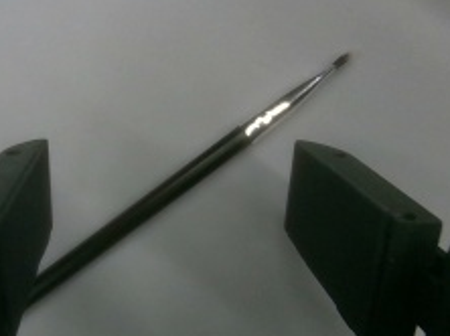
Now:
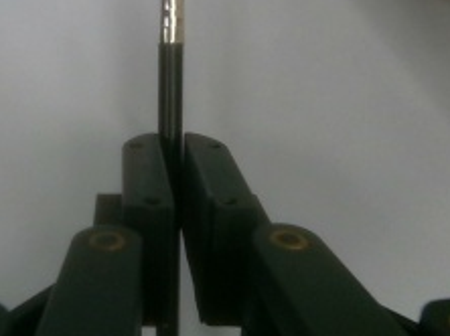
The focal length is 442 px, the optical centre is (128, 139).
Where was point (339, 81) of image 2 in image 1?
[388, 58]
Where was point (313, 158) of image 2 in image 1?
[381, 145]
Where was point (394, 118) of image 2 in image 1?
out of view
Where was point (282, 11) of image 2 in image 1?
out of view
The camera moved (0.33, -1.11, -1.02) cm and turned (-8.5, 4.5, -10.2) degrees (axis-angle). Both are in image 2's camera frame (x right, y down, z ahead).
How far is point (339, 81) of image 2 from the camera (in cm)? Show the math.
In image 1: (388, 58)
Lens distortion: small
Without the rotation = (388, 58) rotated by (8.5, -4.5, 10.2) degrees = (366, 38)
Shift in y = 38 − 81 = -43 px
Pixels from centre = 38 − 139 = -101 px
Depth = (focal length × move down − pixels from centre × move ahead) ÷ shift = (442 × (-1.11) − (-101) × (-1.02)) ÷ (-43) = (-490.62 − 103.02) ÷ (-43) = -593.64 ÷ (-43) = 13.8 cm
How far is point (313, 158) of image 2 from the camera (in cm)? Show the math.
In image 1: (381, 145)
Lens distortion: small
Without the rotation = (381, 145) rotated by (8.5, -4.5, 10.2) degrees = (338, 121)
Shift in y = 121 − 158 = -37 px
Pixels from centre = 121 − 139 = -18 px
Depth = (focal length × move down − pixels from centre × move ahead) ÷ shift = (442 × (-1.11) − (-18) × (-1.02)) ÷ (-37) = (-490.62 − 18.36) ÷ (-37) = -508.98 ÷ (-37) = 13.8 cm
